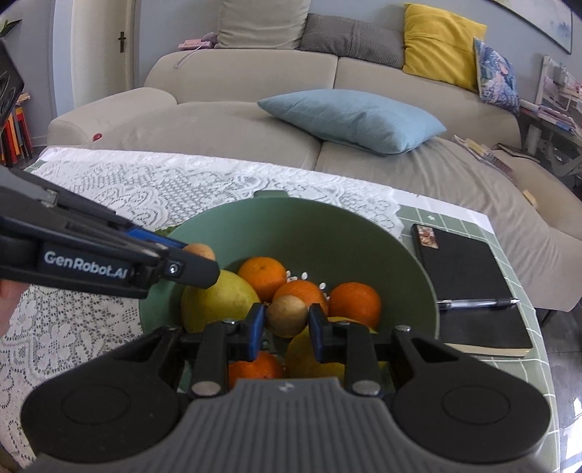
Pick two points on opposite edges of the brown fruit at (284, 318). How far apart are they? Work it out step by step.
Actual size ≈ 2.3 cm
Edge pixels: (272, 332), (302, 301)
Size in pixels = sqrt((302 - 272)^2 + (332 - 301)^2) = 43 px
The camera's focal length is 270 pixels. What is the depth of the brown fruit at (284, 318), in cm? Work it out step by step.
Depth = focal length * actual size / size in pixels = 270 * 2.3 / 43 = 14.4 cm
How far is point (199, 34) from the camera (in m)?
1.114
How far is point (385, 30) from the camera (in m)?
0.925
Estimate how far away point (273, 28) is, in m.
0.986
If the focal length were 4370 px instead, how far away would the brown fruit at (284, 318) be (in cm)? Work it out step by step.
Depth = focal length * actual size / size in pixels = 4370 * 2.3 / 43 = 233.7 cm
